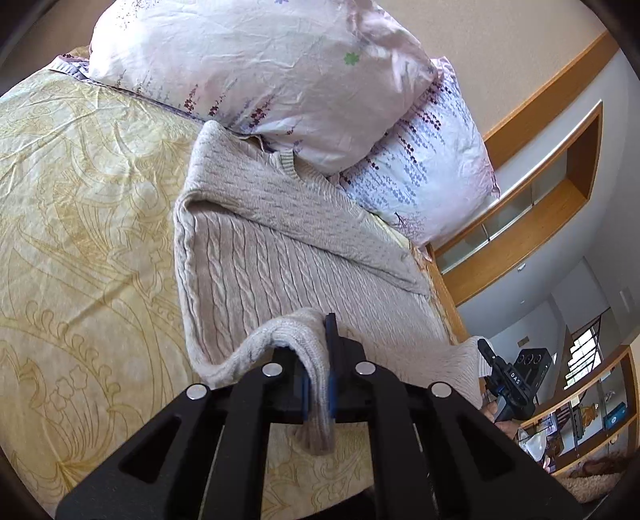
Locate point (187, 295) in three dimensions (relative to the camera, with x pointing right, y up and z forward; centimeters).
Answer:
(-8.8, -2.3, 14.8)

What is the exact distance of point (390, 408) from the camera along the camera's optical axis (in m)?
0.06

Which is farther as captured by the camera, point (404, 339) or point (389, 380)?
point (404, 339)

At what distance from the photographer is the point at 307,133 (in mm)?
347

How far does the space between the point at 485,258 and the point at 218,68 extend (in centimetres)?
201.6

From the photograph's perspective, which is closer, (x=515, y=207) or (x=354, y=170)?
(x=354, y=170)

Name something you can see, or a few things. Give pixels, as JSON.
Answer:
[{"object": "yellow patterned bedspread", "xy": [79, 240]}, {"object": "beige cable-knit sweater", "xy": [255, 256]}]

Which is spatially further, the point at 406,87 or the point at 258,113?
the point at 406,87

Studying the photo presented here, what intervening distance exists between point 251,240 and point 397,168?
1.307 feet

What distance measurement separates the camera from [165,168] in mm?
197

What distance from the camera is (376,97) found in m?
0.33

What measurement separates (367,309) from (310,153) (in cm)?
27.0

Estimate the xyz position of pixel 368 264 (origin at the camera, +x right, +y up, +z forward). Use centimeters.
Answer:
(7.4, -0.5, 36.2)

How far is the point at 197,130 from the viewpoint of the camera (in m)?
0.27

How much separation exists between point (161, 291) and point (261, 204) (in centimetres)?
14.1

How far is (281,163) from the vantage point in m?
0.37

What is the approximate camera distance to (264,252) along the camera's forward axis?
23.5 cm

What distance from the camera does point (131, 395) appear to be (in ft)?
0.29
